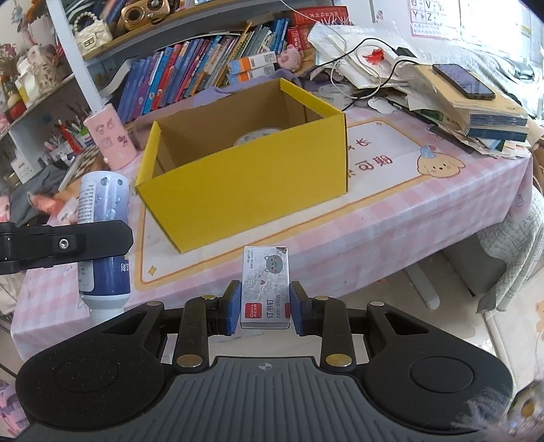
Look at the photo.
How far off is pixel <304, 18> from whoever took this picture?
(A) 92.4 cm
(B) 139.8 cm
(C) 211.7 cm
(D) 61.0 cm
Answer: (D) 61.0 cm
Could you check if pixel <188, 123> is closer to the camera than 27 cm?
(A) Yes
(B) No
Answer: (B) No
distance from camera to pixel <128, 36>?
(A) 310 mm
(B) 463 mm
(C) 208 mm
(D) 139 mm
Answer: (B) 463 mm
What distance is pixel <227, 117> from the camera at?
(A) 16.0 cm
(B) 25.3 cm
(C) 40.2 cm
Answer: (C) 40.2 cm
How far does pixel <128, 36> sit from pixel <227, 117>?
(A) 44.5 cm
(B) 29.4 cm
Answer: (A) 44.5 cm
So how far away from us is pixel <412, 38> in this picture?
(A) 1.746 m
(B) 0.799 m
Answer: (B) 0.799 m
